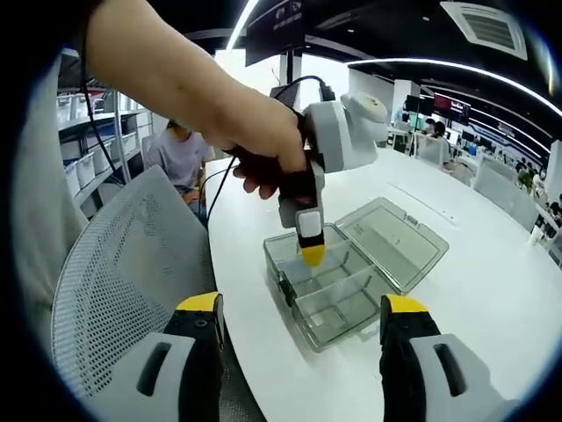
Along the camera's viewing axis, the box @ (338, 303) is 22.3 cm out.
Along the camera's viewing axis, the point at (294, 307) is 18.2 cm out.
Along the camera's viewing axis, the point at (156, 309) is 13.5 cm out.
Along the camera's viewing axis, the point at (363, 352) is 16.0 cm out.
Along the camera's viewing axis, the point at (179, 133) is 81.1 cm out.
